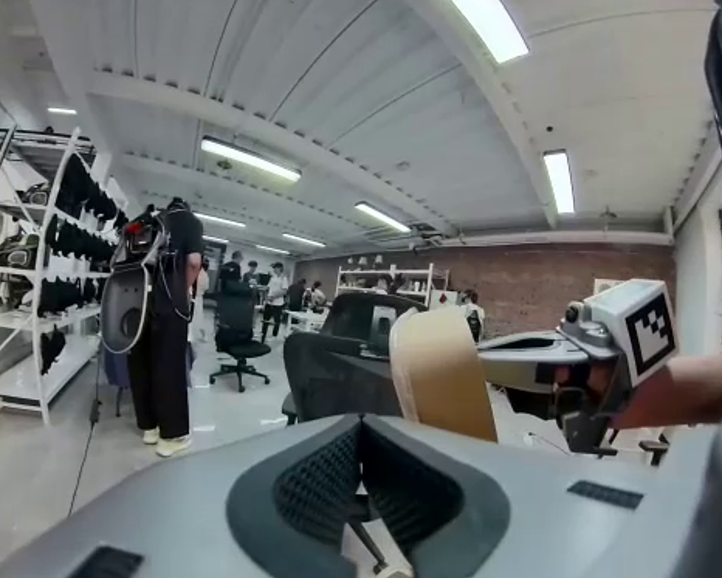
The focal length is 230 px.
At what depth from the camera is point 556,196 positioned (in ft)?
6.64

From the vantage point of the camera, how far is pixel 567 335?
186 millimetres

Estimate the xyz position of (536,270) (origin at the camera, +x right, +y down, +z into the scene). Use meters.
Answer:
(2.929, -0.340, 3.400)

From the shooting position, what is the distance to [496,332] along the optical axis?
3.75 metres

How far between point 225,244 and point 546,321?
6.47 metres

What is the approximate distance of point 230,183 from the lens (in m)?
3.47

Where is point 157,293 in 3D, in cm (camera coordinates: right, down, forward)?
(-114.4, 1.3, 106.7)

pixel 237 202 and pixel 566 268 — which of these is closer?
pixel 566 268

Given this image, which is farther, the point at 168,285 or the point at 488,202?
the point at 488,202

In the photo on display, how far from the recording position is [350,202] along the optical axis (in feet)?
13.15

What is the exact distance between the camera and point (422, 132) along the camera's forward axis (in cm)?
213.2

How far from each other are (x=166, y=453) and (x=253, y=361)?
2133mm

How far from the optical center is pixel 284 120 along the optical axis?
2144 millimetres

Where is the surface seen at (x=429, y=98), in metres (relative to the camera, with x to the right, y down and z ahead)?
(0.589, -1.634, 1.667)

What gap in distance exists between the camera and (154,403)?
1.04m

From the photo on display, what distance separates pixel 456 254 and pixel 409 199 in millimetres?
1631

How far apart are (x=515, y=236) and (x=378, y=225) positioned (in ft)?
8.62

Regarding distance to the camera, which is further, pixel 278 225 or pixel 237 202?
pixel 278 225

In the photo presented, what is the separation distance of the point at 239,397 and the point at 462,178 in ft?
11.93

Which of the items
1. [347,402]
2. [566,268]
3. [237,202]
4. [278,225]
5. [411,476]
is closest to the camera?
[411,476]

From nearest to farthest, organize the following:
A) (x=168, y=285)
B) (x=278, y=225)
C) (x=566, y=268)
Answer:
1. (x=168, y=285)
2. (x=566, y=268)
3. (x=278, y=225)

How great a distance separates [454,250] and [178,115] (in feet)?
15.92

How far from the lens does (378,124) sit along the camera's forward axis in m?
2.12
